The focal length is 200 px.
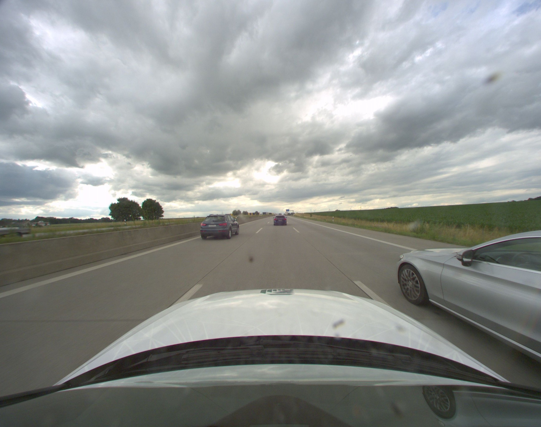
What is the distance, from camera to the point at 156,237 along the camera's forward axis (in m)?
10.4

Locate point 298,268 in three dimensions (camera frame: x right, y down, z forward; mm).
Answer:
(654, 1528, 5530)

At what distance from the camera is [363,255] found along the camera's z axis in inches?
283

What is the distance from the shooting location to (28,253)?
16.6 ft

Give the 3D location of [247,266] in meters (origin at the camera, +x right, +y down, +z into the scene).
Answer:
(-0.79, 1.59, 5.96)

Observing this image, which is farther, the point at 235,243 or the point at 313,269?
the point at 235,243

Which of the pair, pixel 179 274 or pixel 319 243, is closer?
pixel 179 274

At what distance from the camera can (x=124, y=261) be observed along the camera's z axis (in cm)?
676

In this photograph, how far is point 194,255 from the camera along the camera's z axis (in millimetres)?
7525

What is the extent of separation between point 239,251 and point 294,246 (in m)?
2.53

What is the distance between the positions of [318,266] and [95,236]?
7.55 meters

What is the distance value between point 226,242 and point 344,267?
288 inches

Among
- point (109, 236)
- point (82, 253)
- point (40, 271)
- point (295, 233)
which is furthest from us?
point (295, 233)

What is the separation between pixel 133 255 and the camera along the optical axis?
7.77 metres

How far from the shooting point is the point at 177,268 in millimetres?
5773

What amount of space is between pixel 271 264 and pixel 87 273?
4.93m

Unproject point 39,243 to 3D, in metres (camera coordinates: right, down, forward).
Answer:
(-6.19, 0.81, 5.34)

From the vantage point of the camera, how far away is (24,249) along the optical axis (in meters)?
5.01

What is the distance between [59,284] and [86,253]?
2355 millimetres

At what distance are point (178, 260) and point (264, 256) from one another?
2.89 metres

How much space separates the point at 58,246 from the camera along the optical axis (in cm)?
579

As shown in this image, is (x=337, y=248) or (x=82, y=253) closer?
(x=82, y=253)

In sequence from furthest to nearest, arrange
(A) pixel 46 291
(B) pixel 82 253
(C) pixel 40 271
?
(B) pixel 82 253 > (C) pixel 40 271 > (A) pixel 46 291
